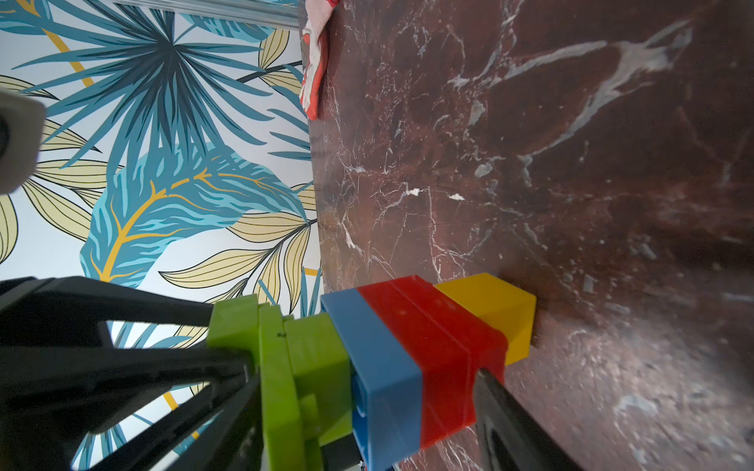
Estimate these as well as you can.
In which direction, rightward or leftward from the camera, would a sideways sweep of the lime-green brick @ x=320, y=364 bring it into contact with the red lego brick @ x=438, y=354?

Rightward

Placing cropped thumbnails of the red lego brick @ x=438, y=354 and the lime-green brick @ x=320, y=364 side by side in their original left-to-right order, which would be at the right end, the lime-green brick @ x=320, y=364 or the red lego brick @ x=438, y=354?

The red lego brick

